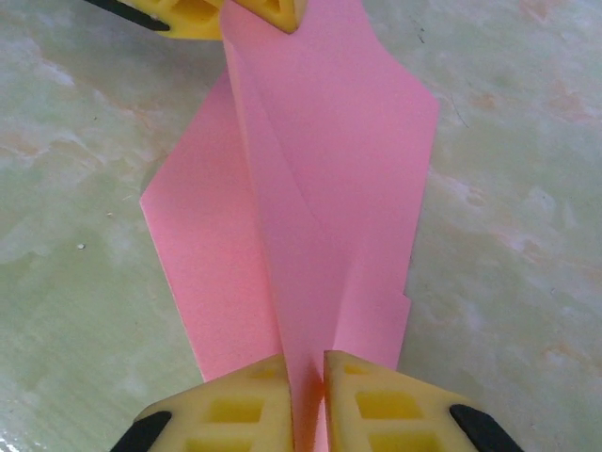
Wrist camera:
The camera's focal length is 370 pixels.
To center the paper at (329, 132) on the tool axis, the gripper moves 9 millimetres right and 43 millimetres up.
The distance between the lens and the paper at (329, 132) is 155 millimetres.
